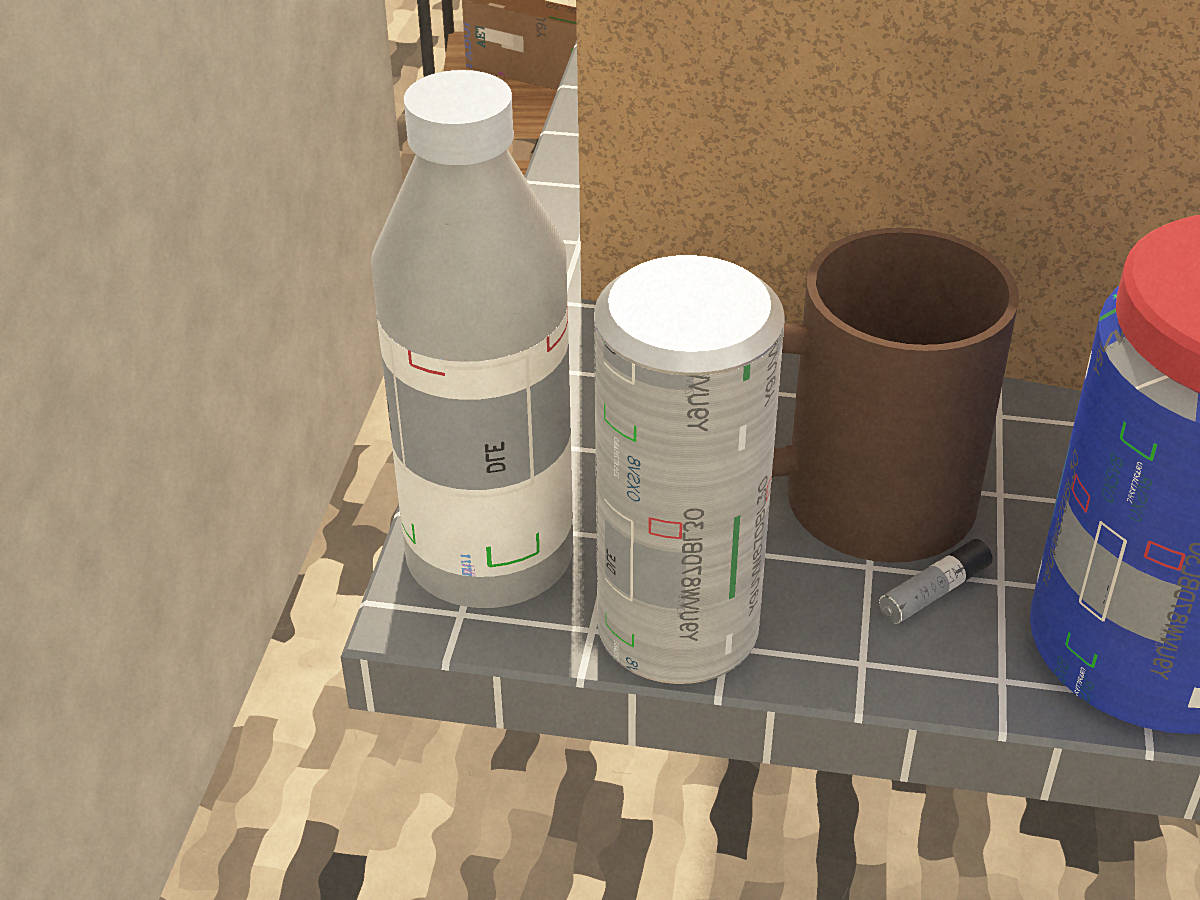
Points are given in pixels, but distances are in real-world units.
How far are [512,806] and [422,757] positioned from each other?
3.71 inches

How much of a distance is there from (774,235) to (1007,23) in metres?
0.124

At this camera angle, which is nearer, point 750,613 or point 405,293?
point 405,293

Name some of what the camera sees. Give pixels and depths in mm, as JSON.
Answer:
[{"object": "can", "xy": [684, 463], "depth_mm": 466}, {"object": "mug", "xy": [896, 403], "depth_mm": 528}]

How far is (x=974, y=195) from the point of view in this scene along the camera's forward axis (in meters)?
0.604

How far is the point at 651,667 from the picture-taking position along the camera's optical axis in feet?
1.724

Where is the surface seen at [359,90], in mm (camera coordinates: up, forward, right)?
(349, 1620, -234)

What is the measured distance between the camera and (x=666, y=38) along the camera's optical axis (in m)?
0.602

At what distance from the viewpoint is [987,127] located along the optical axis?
1.919ft

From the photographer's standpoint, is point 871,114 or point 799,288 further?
point 799,288

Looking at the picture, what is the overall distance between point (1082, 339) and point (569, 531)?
0.213 metres

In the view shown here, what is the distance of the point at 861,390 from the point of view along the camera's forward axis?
1.739 ft

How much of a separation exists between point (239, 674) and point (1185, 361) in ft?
3.754

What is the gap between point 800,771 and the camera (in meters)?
1.414

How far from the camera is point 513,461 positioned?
519mm

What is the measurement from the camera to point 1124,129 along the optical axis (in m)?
0.570

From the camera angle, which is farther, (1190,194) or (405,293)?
(1190,194)

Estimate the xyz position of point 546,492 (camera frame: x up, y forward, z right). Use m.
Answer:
(-0.014, 0.537, -0.017)
